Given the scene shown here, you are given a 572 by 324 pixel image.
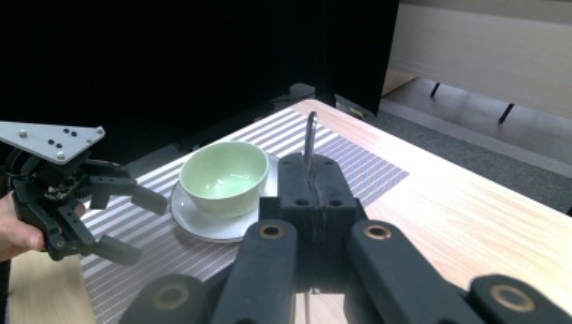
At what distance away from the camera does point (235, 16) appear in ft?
4.619

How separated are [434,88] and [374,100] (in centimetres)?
72.8

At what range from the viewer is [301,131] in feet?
2.009

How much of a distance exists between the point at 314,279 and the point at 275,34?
5.441 feet

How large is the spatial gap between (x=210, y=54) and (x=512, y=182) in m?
1.412

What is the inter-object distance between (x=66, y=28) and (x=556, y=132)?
2.158 metres

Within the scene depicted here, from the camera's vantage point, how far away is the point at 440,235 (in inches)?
15.79

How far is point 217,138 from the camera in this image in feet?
5.356

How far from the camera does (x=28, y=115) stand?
1.050 m

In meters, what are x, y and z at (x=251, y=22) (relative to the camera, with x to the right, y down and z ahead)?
(-0.162, -0.651, 1.476)

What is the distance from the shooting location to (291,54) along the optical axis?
172.9 cm

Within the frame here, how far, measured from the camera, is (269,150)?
0.572 m

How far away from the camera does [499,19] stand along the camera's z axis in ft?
4.222

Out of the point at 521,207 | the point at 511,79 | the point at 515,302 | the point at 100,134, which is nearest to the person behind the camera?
the point at 515,302

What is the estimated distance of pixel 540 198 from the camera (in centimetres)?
128.6

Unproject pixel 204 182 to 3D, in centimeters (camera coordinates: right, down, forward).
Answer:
(-12.0, 3.0, 46.4)

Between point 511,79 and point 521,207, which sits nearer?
point 521,207

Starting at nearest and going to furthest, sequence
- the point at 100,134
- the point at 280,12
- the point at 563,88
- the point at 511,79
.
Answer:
the point at 100,134 < the point at 563,88 < the point at 511,79 < the point at 280,12

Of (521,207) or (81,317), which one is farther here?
(521,207)

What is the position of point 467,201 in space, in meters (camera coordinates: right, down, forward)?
(0.247, 0.054, 0.440)

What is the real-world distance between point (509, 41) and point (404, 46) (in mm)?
480

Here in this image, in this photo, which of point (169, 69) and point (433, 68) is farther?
point (433, 68)

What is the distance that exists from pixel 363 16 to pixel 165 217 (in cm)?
126.4
